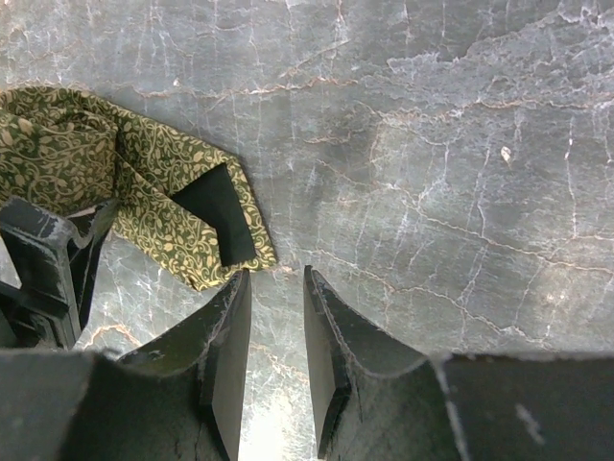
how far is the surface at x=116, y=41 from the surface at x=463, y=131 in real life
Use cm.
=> Between the surface at x=463, y=131 and the surface at x=116, y=41, the distance is 20.4 centimeters.
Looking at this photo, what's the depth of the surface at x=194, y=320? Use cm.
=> The z-distance from the camera to the surface at x=194, y=320 is 9.5 centimeters.
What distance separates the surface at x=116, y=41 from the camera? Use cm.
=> Judging by eye, the surface at x=116, y=41 is 24.0 centimeters from the camera.
